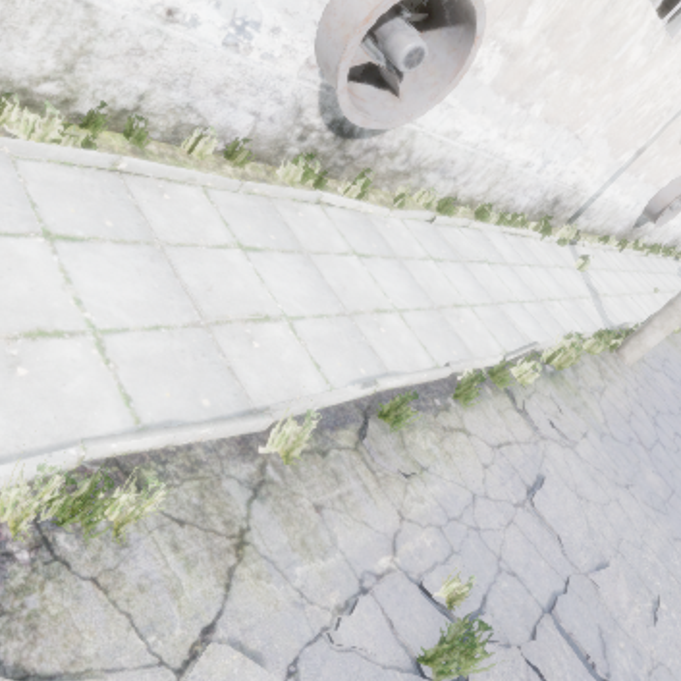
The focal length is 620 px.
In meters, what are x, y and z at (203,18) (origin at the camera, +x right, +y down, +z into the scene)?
(-1.37, -3.31, 6.25)

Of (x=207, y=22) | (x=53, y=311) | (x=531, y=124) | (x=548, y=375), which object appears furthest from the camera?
(x=531, y=124)

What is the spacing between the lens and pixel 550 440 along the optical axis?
8208 millimetres

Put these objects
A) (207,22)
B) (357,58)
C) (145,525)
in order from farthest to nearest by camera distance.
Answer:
(357,58), (207,22), (145,525)

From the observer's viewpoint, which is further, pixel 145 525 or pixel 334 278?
pixel 334 278

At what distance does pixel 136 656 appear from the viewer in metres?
3.78

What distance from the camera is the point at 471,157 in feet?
37.3

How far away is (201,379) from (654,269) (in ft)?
76.7

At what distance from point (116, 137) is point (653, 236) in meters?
25.0

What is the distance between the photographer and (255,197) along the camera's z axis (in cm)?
784

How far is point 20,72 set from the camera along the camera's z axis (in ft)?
19.4

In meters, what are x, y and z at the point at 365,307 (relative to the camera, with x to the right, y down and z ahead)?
(0.36, -0.43, 7.64)

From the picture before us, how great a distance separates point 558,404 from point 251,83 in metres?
6.18

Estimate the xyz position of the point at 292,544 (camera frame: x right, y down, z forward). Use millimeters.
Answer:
(-295, 1441, 4805)

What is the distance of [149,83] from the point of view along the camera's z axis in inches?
261

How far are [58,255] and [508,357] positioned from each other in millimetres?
5916

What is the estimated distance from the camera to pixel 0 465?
388 cm

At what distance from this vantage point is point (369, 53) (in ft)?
24.4

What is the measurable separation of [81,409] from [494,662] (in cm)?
358

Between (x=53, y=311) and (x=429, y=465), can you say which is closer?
(x=53, y=311)

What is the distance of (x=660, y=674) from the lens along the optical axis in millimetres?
6296

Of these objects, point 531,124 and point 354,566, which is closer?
point 354,566

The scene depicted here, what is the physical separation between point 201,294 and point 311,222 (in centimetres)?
270
